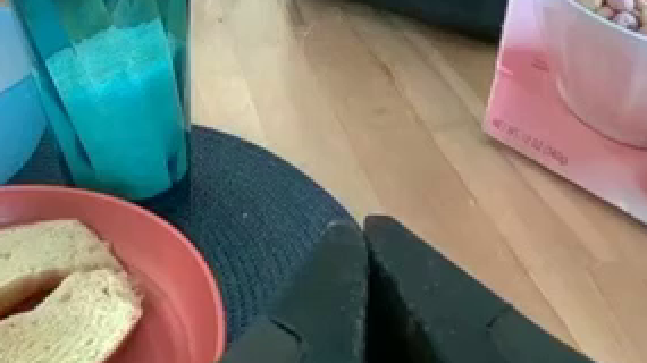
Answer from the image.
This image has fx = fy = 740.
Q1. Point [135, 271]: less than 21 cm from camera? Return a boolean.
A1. false

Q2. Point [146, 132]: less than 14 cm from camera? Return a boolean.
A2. false

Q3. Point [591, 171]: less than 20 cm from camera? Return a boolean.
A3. false

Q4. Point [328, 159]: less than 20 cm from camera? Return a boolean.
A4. false

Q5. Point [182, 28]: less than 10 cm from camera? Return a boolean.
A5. false

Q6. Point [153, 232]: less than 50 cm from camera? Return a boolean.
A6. true

